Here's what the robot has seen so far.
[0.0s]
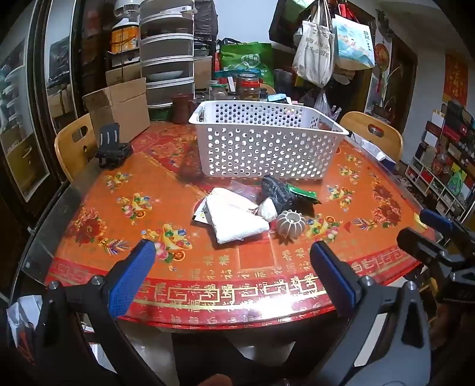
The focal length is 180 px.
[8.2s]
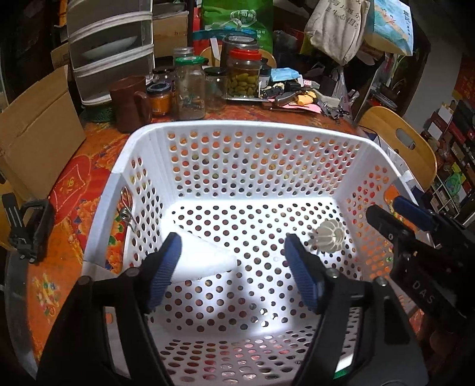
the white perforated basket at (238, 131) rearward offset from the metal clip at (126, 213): 5 centimetres
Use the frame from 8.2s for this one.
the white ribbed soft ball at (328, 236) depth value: 20 centimetres
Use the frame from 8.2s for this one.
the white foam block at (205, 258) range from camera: 18 centimetres
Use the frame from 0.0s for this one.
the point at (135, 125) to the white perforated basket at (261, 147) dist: 47 centimetres
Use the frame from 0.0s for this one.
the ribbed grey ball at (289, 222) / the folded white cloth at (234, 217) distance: 8 centimetres
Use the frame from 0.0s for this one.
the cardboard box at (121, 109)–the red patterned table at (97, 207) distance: 33 centimetres
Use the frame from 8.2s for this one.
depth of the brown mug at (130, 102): 30 centimetres
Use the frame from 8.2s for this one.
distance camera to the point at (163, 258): 9 centimetres
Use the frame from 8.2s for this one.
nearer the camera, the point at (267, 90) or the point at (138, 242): the point at (138, 242)
